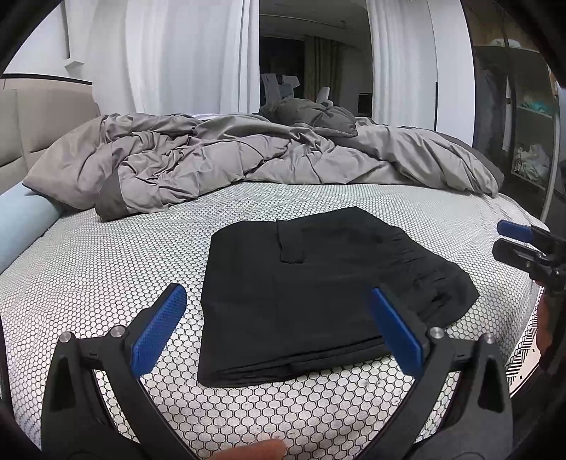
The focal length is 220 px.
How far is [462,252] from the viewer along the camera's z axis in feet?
1.183

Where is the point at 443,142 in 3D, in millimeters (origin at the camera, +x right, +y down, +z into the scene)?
(698, -346, 668)

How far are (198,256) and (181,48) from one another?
1.830 metres

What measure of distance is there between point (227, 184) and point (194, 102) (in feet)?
4.596

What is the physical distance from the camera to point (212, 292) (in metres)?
0.254

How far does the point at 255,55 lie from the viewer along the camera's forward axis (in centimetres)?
144.2

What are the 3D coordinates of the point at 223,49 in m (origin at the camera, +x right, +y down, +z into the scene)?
(-0.442, -1.439, 1.326)

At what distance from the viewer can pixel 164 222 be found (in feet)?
1.542

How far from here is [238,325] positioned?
208 millimetres

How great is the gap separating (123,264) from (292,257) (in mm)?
294

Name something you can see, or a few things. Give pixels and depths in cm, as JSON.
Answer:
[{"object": "honeycomb-patterned mattress", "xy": [106, 254], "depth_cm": 33.0}]

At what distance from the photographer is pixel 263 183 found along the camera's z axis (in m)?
0.745

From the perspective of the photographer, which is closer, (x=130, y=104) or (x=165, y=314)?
(x=165, y=314)

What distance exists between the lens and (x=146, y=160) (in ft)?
1.982

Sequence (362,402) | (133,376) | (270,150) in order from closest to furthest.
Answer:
(133,376) < (362,402) < (270,150)

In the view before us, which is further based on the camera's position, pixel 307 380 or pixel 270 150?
pixel 270 150

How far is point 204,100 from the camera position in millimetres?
1608

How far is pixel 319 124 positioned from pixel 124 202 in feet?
2.476
